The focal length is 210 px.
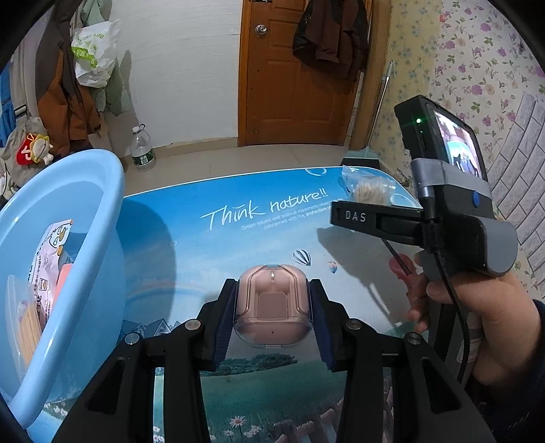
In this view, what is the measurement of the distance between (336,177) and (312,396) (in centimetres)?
28.0

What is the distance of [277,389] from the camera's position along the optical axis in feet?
0.37

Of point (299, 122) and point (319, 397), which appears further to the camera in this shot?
point (299, 122)

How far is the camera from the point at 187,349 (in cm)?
6.1

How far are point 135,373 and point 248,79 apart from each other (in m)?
1.51

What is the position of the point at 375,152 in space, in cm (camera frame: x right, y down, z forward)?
(80.8, -61.2, 140.8)

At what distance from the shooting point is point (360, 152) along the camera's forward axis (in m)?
1.29

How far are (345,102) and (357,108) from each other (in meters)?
0.10

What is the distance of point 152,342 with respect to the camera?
0.07 meters

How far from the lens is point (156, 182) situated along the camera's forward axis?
3.857 ft

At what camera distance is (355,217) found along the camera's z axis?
0.482 feet

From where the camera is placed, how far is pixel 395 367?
5.9 centimetres

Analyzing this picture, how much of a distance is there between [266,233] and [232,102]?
54.83 inches

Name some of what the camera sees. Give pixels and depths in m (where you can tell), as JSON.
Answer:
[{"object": "blue printed tabletop", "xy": [211, 259], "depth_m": 0.184}, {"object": "printed snack packet", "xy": [51, 252]}, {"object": "clear lid", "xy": [273, 307]}, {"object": "round light-blue plastic basin", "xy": [85, 245]}]

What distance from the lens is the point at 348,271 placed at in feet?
0.60

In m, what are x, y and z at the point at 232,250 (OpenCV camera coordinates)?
(-0.037, 0.019, 0.193)

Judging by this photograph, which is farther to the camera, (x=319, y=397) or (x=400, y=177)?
(x=400, y=177)

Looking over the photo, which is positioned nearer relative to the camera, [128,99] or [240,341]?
[240,341]
